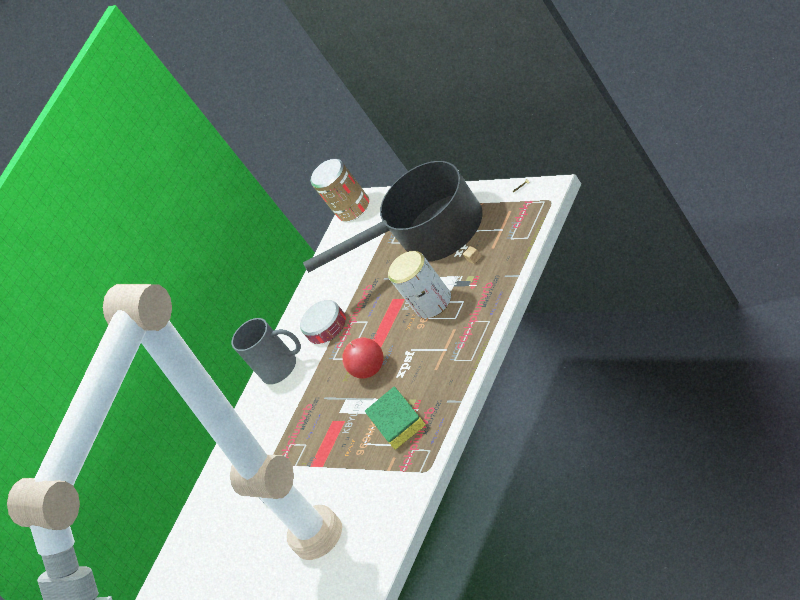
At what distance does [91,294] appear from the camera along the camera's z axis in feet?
12.53

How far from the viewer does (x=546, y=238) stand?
11.977 ft

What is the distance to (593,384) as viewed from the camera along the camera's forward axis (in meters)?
4.25

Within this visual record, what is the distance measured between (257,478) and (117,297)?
40.5cm

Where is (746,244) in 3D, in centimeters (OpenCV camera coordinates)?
(73.3, -11.7, 428.5)

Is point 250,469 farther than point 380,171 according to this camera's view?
No

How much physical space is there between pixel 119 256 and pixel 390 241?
1.704 ft

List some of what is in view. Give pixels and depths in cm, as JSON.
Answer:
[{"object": "can", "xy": [419, 284], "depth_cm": 360.7}]

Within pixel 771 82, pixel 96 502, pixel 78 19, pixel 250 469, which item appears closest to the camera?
pixel 250 469

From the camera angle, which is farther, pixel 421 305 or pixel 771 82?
pixel 771 82

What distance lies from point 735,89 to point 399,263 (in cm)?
132.8

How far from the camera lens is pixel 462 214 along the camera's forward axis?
372.7 centimetres

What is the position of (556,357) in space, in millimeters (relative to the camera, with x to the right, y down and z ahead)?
(336, 124, 4357)

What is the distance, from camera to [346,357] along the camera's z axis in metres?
3.61

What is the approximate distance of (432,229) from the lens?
3710 mm

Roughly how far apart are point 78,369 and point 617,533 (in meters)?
1.09

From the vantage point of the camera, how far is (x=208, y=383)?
10.474ft

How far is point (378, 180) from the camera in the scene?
511.1 centimetres
